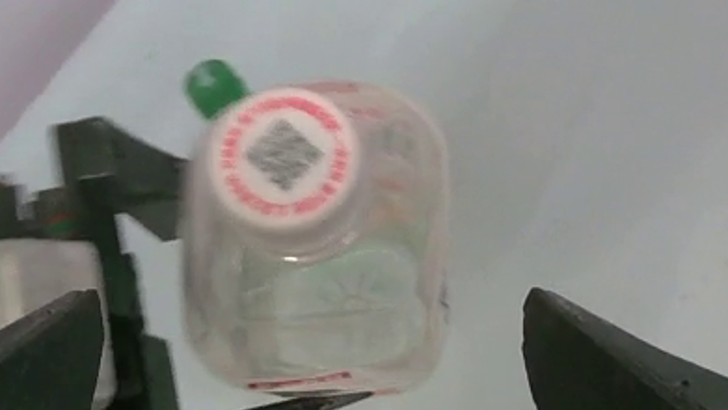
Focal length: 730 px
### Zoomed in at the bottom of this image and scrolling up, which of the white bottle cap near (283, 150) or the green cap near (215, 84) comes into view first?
the white bottle cap

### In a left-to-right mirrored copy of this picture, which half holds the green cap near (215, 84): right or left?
right

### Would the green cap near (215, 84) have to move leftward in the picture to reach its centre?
no

